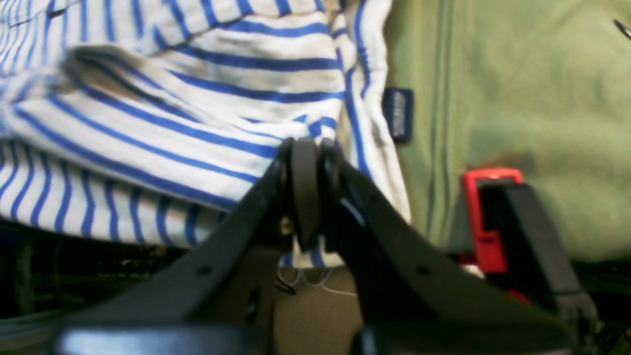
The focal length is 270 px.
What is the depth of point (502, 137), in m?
0.16
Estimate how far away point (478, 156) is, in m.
0.16
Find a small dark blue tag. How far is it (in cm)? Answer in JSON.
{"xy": [398, 115], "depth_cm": 16.4}
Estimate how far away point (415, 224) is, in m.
0.16
